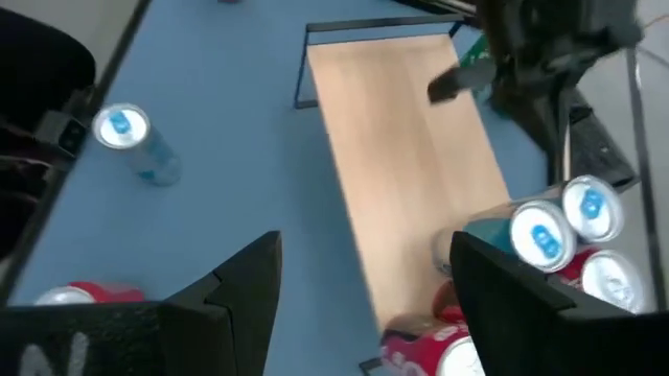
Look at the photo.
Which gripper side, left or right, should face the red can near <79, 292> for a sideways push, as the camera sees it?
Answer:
Left.
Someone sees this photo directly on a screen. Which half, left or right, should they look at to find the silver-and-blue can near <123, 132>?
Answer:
Left.
